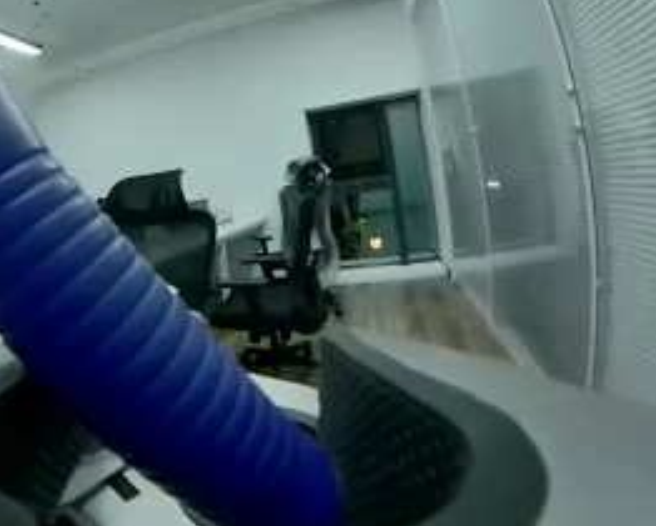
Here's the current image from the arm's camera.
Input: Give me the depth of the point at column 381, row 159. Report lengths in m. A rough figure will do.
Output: 4.1 m
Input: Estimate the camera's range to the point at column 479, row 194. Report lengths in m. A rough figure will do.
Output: 2.6 m
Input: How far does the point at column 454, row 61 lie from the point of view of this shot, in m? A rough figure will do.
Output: 2.4 m
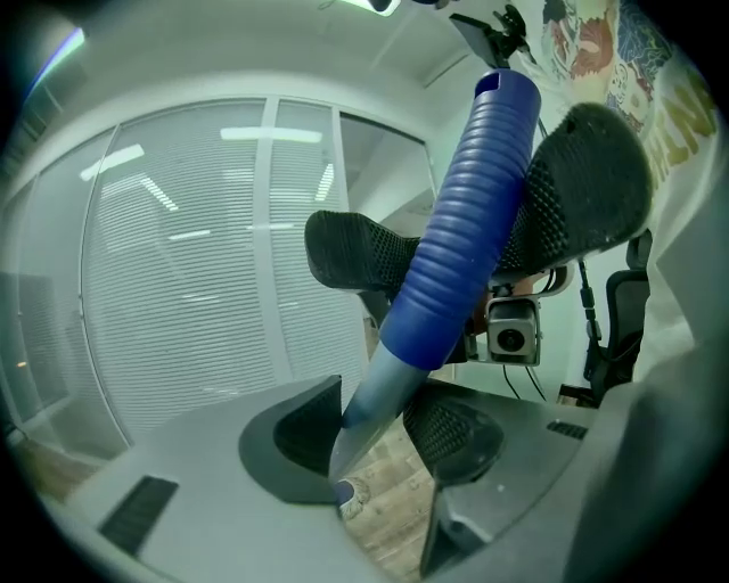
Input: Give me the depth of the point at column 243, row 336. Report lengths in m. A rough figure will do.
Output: 0.7 m
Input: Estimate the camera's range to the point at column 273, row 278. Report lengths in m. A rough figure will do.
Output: 0.8 m
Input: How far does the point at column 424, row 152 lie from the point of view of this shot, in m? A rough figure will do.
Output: 1.4 m
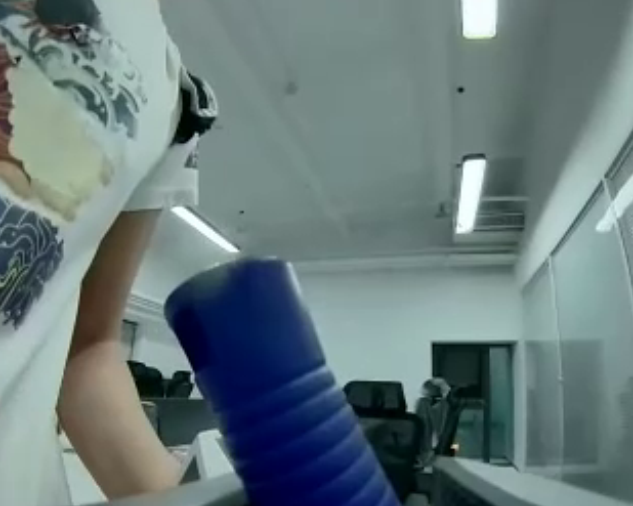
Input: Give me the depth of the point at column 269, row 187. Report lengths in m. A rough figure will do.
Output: 4.7 m
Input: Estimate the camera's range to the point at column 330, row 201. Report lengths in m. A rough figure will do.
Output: 4.8 m
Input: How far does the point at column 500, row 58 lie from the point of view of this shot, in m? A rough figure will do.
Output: 2.3 m
